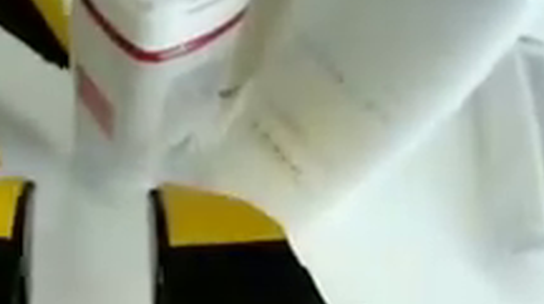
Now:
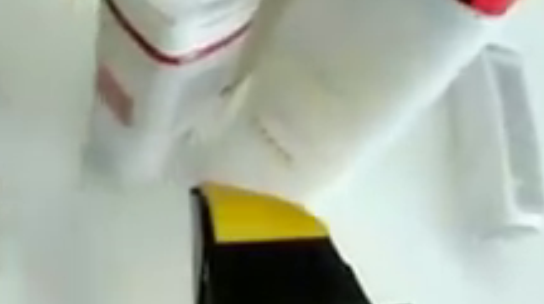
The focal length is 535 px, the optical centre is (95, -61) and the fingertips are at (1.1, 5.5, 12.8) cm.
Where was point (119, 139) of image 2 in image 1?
[104, 151]
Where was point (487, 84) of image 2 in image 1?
[518, 80]
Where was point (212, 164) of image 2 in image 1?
[213, 177]
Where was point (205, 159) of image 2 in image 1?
[204, 172]
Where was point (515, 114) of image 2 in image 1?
out of view
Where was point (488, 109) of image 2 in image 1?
[520, 108]
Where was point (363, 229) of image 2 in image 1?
[378, 243]
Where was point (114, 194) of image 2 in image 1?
[106, 209]
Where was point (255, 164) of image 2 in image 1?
[258, 176]
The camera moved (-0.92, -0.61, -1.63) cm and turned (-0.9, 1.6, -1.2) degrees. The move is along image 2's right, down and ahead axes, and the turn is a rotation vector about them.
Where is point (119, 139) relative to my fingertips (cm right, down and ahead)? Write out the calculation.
Same point in image 1: (104, 151)
Lens distortion: large, but it mostly cancels out here
With the camera's turn undone = (104, 151) rotated by (0.9, -1.6, 1.2) degrees = (85, 141)
Parallax in x = 85 - 119 = -34 px
Pixels from centre = 85 - 95 = -10 px
Depth = (focal length * move right - pixels from centre * move ahead) / parallax = (535 * (-0.92) - (-10) * (-1.63)) / (-34) = (-492.2 - 16.3) / (-34) = -508.5 / (-34) = 15.0 cm
Right of the camera ~ 0.7 cm
Down from the camera ~ 5.9 cm
Offset = (right, down, depth) - fingertips = (0.7, 5.9, 15.0) - (1.1, 5.5, 12.8) = (-0.4, 0.4, 2.2) cm
Would closing now pinch that exact spot? no
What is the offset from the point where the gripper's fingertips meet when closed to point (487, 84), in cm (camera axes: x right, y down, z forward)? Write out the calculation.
Same point in image 1: (518, 80)
Lens distortion: too large to triangulate
Depth ~ 17.1 cm
Right of the camera ~ 16.1 cm
Down from the camera ~ 6.0 cm
Offset = (right, down, depth) - fingertips = (16.1, 6.0, 17.1) - (1.1, 5.5, 12.8) = (15.0, 0.5, 4.3) cm
Would closing now pinch that exact spot? no
